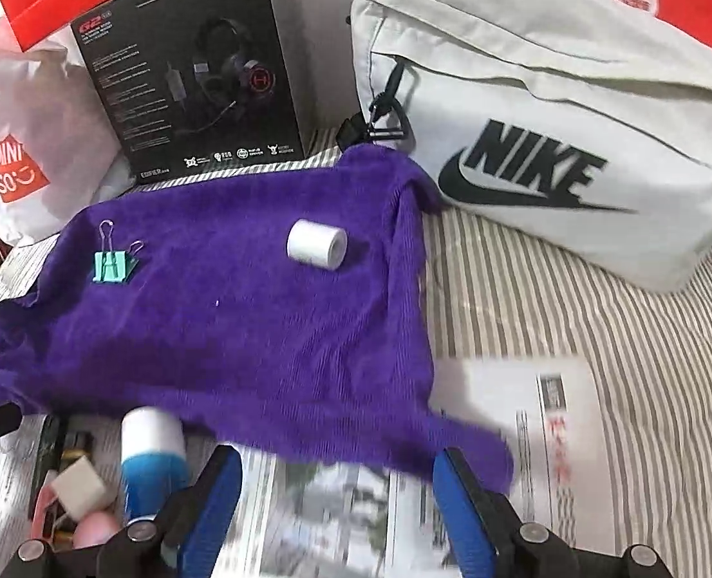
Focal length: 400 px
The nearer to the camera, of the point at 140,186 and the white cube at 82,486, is the white cube at 82,486.
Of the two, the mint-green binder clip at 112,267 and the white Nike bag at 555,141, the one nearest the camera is the white Nike bag.
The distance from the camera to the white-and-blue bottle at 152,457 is 162 millimeters.
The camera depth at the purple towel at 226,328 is 249 millimeters.
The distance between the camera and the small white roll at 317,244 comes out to 258 millimeters.
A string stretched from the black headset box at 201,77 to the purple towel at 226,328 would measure 259 millimeters.
